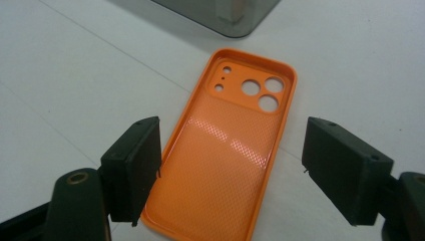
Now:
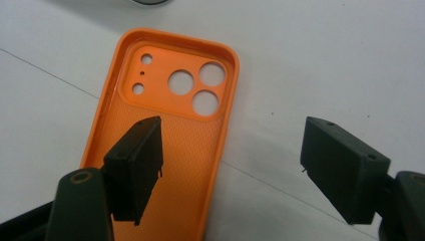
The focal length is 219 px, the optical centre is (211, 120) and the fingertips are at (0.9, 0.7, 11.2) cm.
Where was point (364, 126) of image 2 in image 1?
[396, 137]
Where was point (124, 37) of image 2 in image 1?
[216, 52]
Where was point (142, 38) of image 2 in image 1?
[226, 56]
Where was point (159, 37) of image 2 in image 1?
[239, 56]
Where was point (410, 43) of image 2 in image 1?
out of view
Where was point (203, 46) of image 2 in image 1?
[271, 65]
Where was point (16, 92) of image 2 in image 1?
[130, 81]
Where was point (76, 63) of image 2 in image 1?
[176, 68]
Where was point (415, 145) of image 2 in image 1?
out of view
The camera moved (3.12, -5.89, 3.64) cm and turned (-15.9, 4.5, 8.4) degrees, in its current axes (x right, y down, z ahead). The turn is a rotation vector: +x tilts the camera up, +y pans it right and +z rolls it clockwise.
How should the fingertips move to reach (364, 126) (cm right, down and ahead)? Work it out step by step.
Match in image 1: (396, 137)
Lens distortion: small
Without the rotation = (396, 137) rotated by (15.9, -4.5, -8.4) degrees = (370, 51)
Parallax in y = 51 - 126 = -75 px
Pixels from centre = 51 - 120 = -69 px
Depth = (focal length * move down - pixels from centre * move ahead) / parallax = (219 * (-5.89) - (-69) * 3.64) / (-75) = (-1289.91 - (-251.16)) / (-75) = -1038.75 / (-75) = 13.8 cm
Right of the camera = (x - centre x) * depth / focal length = (364 - 211) * 13.8 / 219 = 9.6 cm
Down from the camera = (y - centre y) * depth / focal length = (126 - 120) * 13.8 / 219 = 0.4 cm
From the fingertips = (right, down, depth) - fingertips = (9.6, 0.4, 13.8) - (0.9, 0.7, 11.2) = (8.7, -0.3, 2.6) cm
Would closing now pinch that exact spot? no
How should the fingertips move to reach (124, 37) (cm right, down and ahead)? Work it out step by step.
Match in image 1: (216, 52)
Lens distortion: small
Without the rotation = (216, 52) rotated by (15.9, -4.5, -8.4) degrees = (182, -22)
Parallax in y = -22 - 37 = -59 px
Pixels from centre = -22 - 120 = -142 px
Depth = (focal length * move down - pixels from centre * move ahead) / parallax = (219 * (-5.89) - (-142) * 3.64) / (-59) = (-1289.91 - (-516.88)) / (-59) = -773.03 / (-59) = 13.1 cm
Right of the camera = (x - centre x) * depth / focal length = (124 - 211) * 13.1 / 219 = -5.2 cm
Down from the camera = (y - centre y) * depth / focal length = (37 - 120) * 13.1 / 219 = -5.0 cm
From the fingertips = (right, down, depth) - fingertips = (-5.2, -5.0, 13.1) - (0.9, 0.7, 11.2) = (-6.1, -5.7, 1.9) cm
Would closing now pinch that exact spot? no
